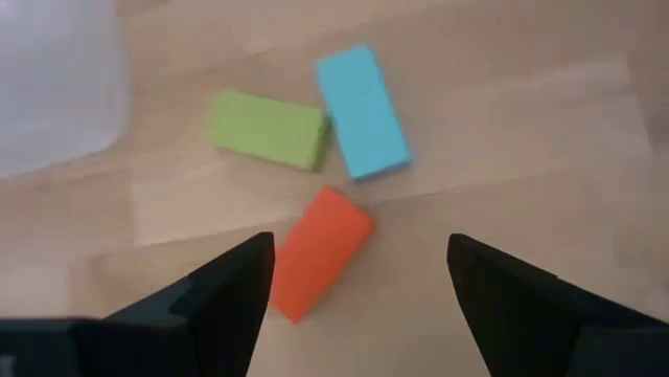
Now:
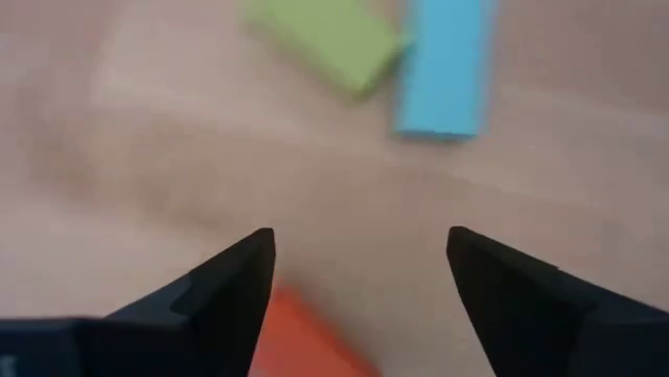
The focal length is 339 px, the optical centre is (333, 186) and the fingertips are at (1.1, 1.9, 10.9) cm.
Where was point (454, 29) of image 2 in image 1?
[353, 86]
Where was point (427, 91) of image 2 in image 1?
[355, 141]
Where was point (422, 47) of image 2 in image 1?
[337, 110]
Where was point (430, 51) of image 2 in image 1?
[344, 110]
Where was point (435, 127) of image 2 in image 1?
[377, 164]
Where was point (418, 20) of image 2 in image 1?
[325, 92]
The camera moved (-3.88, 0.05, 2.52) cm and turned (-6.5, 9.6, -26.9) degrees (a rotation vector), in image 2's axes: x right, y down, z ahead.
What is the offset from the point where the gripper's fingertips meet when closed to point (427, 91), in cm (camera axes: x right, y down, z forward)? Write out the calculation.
In image 1: (355, 141)
Lens distortion: small
Corrected for the turn = (355, 141) rotated by (6.5, -9.6, 26.9) degrees = (327, 105)
Parallax in x = 327 - 427 = -100 px
Pixels from centre = 327 - 333 = -6 px
Depth = (focal length * move right - pixels from centre * move ahead) / parallax = (339 * (-3.88) - (-6) * 2.52) / (-100) = (-1315.32 - (-15.12)) / (-100) = -1300.2 / (-100) = 13.0 cm
Right of the camera = (x - centre x) * depth / focal length = (427 - 333) * 13.0 / 339 = 3.6 cm
Down from the camera = (y - centre y) * depth / focal length = (91 - 186) * 13.0 / 339 = -3.6 cm
Offset = (right, down, depth) - fingertips = (3.6, -3.6, 13.0) - (1.1, 1.9, 10.9) = (2.5, -5.5, 2.1) cm
Would closing now pinch that exact spot? no
